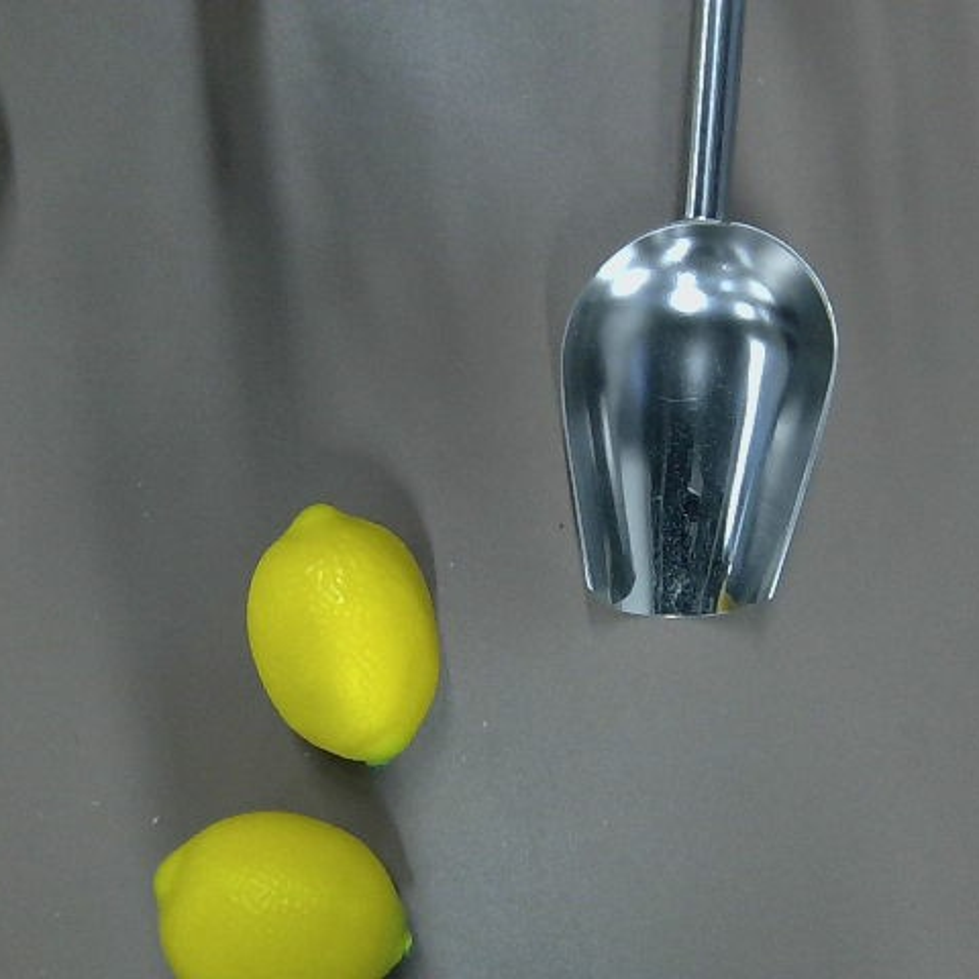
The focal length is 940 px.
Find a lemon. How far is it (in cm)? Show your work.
Position in the image: (339, 606)
Edges: (303, 736), (386, 530)
Size in the image = sqrt((386 - 303)^2 + (736 - 530)^2) = 222 px
True size: about 7.6 cm
Depth = focal length * true size / size in the image = 940 * 7.6 / 222 = 32.2 cm
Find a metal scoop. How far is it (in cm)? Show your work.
Position in the image: (700, 331)
Edges: (576, 307), (829, 307)
Size in the image = 829 - 576 = 253 px
True size: about 8.8 cm
Depth = focal length * true size / size in the image = 940 * 8.8 / 253 = 32.7 cm
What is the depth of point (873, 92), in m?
0.370
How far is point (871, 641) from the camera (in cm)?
37.5
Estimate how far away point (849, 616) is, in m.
0.375
